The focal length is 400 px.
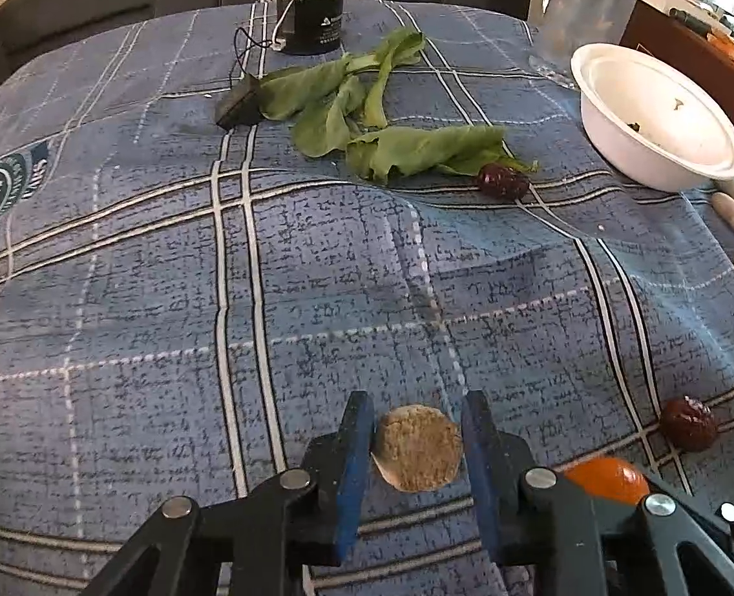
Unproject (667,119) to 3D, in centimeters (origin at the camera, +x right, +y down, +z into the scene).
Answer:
(24.1, -15.1, 23.2)

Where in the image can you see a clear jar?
[594, 10]

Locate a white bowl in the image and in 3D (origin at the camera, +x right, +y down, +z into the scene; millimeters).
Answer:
(656, 123), at (232, -147, 239)

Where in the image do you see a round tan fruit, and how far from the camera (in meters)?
[418,456], 0.109 meters

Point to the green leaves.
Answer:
(381,129)

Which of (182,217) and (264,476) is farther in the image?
(182,217)

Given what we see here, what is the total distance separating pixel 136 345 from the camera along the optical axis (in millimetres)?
138

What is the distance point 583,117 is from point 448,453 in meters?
0.252

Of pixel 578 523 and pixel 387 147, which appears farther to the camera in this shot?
pixel 387 147

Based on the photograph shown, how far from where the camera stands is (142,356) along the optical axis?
5.33 inches

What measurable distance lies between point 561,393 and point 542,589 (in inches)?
4.12

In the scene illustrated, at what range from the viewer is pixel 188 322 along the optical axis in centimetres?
14.4

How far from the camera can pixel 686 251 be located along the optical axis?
0.189m

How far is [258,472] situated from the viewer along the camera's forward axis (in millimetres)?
119

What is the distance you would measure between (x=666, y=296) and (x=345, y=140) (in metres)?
0.186

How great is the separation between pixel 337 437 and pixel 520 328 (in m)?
0.094

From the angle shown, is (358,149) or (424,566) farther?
(358,149)

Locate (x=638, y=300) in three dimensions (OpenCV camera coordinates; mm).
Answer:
(116, 1, 142)

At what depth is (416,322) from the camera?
15.2 cm

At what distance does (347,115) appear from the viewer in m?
0.220

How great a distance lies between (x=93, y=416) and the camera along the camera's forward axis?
122mm
